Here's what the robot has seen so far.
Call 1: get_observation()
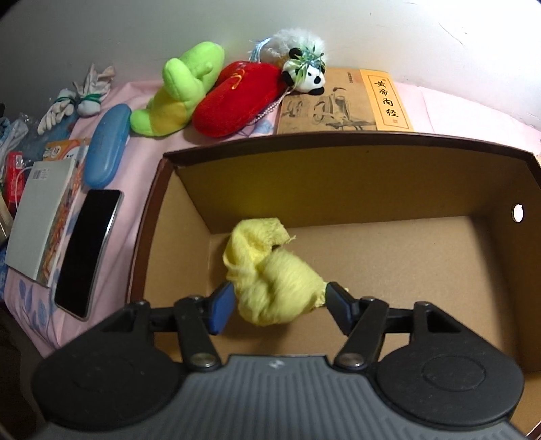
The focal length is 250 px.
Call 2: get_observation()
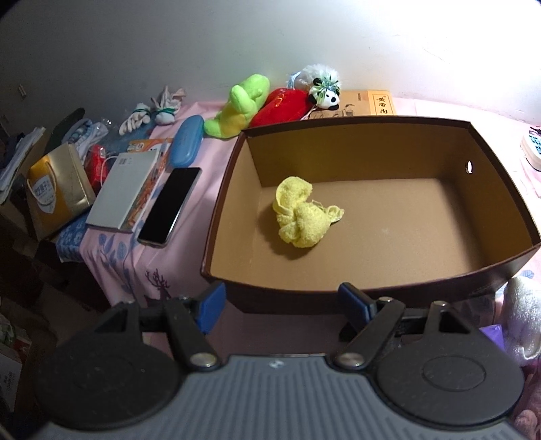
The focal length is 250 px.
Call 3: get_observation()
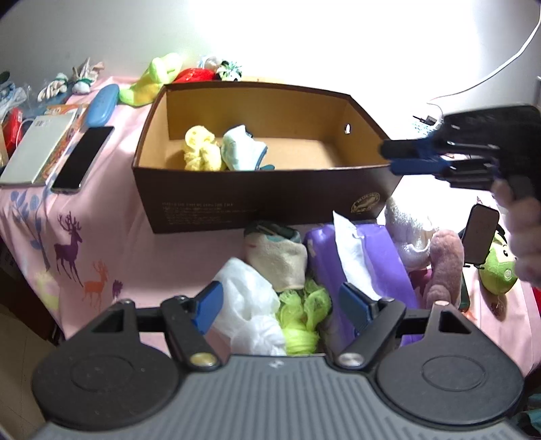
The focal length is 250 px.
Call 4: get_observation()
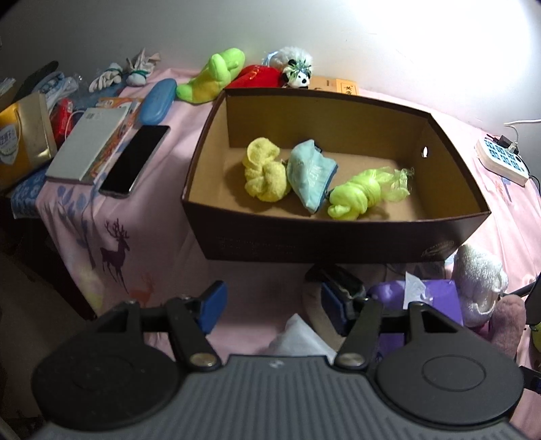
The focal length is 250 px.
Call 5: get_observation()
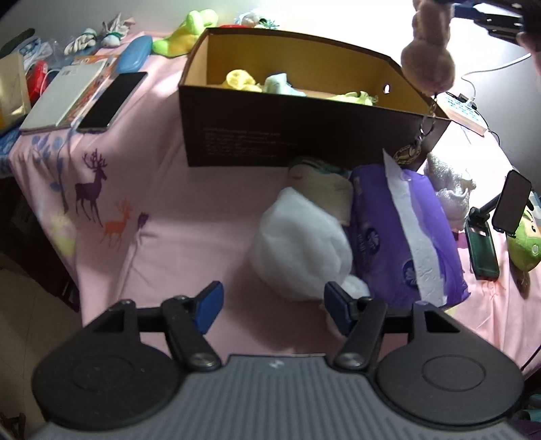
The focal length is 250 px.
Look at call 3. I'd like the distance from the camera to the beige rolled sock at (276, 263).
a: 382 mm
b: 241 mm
b
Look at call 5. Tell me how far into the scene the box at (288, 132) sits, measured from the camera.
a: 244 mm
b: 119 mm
a
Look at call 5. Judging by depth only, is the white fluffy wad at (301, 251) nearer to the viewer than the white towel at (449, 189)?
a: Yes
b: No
a
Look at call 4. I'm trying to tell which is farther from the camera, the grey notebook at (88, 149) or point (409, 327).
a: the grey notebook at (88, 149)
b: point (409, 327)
a
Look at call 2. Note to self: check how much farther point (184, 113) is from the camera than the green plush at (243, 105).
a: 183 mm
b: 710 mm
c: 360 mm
a
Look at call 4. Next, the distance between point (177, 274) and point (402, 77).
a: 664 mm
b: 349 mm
a
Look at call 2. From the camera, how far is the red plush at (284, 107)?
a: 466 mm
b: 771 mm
a
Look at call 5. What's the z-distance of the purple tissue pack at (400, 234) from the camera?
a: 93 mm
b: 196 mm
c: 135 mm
b
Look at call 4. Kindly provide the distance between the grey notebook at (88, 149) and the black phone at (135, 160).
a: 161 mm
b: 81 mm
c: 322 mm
a
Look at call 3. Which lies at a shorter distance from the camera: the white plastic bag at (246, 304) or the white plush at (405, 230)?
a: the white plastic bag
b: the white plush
a
